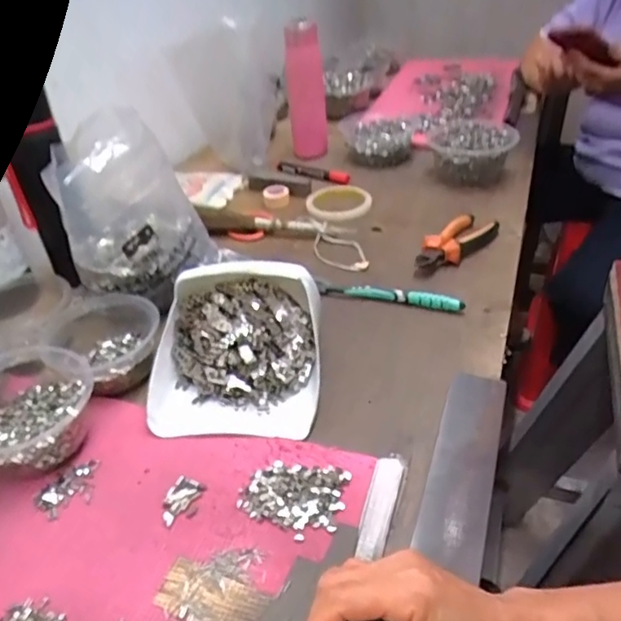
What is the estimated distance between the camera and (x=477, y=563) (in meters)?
0.397

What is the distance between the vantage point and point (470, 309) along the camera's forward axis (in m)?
0.626

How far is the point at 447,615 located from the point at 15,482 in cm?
35.7

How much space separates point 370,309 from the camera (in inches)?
25.54

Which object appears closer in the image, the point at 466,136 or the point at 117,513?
the point at 117,513

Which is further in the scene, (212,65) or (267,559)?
(212,65)

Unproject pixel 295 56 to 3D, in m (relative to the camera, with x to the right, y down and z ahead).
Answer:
(-0.025, -0.418, 0.940)

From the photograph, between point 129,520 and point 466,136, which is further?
point 466,136

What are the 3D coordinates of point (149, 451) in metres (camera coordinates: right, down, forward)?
(-0.137, 0.120, 0.485)

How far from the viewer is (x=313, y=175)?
3.082ft

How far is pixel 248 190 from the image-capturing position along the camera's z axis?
3.071ft

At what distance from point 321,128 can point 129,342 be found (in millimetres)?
572

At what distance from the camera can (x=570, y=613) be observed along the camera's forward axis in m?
0.325

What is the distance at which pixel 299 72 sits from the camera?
949 mm

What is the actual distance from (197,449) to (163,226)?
289mm

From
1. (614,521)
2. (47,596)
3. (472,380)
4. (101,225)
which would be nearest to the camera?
(47,596)

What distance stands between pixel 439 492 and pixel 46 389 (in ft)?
1.165

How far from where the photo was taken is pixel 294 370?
0.539 m

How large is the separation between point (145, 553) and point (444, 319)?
0.378 m

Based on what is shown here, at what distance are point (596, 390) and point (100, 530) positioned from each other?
70.4 cm

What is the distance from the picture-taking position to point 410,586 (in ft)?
1.006

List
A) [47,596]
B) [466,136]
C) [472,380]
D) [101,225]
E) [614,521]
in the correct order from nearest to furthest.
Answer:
[47,596] → [472,380] → [614,521] → [101,225] → [466,136]

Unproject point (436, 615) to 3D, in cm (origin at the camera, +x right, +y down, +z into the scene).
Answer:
(6.7, 16.2, 30.3)
